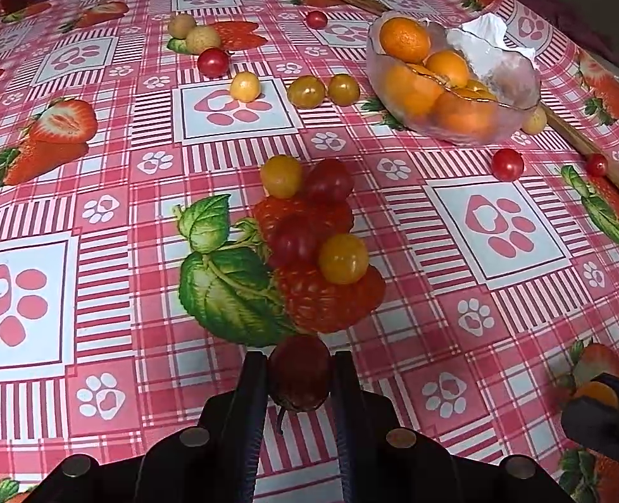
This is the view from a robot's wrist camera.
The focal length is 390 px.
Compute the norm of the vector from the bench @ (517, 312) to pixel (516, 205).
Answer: ~7.6 centimeters
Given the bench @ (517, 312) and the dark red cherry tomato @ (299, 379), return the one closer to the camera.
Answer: the dark red cherry tomato
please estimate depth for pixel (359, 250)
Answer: ~15.6 centimeters
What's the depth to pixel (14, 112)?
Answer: ~21.8 centimeters
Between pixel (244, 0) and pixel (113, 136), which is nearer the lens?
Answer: pixel (113, 136)
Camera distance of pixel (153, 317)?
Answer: ~14.4 centimeters
